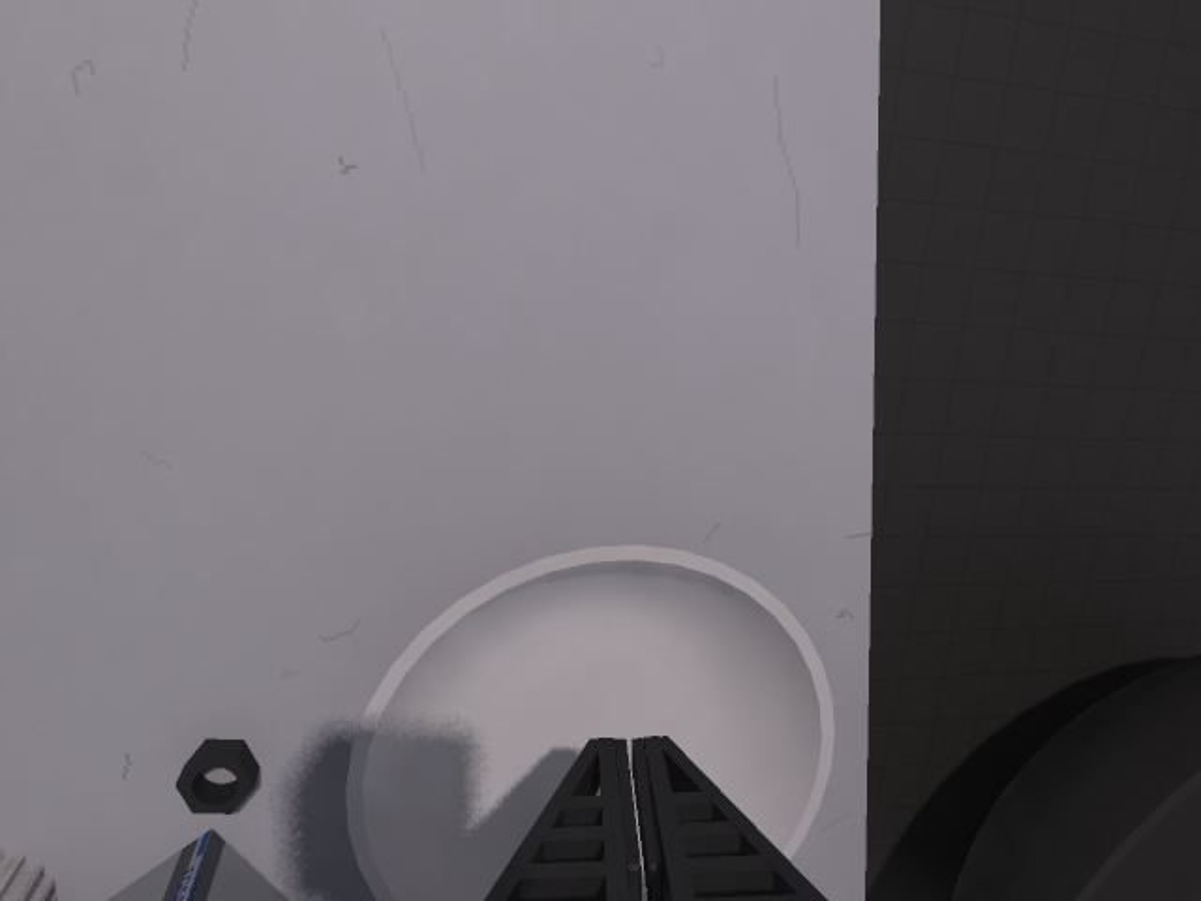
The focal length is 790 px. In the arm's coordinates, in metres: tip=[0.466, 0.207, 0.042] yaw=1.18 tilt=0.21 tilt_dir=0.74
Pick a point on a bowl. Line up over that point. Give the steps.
Bowl: at (569, 684)
Going straight down, the gripper lands at: (585, 648)
Error right in the picture ≈ -0.004 m
Error up in the picture ≈ -0.008 m
Picture right, in the arm's axes = (cos(yaw), sin(yaw)) = (cos(1.18), sin(1.18)) = (0.381, 0.925)
Picture up, in the arm's axes = (-sin(yaw), cos(yaw)) = (-0.925, 0.381)
Move = error right × picture right + error up × picture up = -0.004 × (0.381, 0.925) + (-0.008) × (-0.925, 0.381) = (0.006, -0.007) m
Goal = tip + move = (0.466, 0.207) + (0.006, -0.007) = (0.472, 0.200) m
Distance to move = √(0.006² + (-0.007)²) = 0.009 m
Already lined up (within 0.02 m)? 0.009 < 0.02, so yes
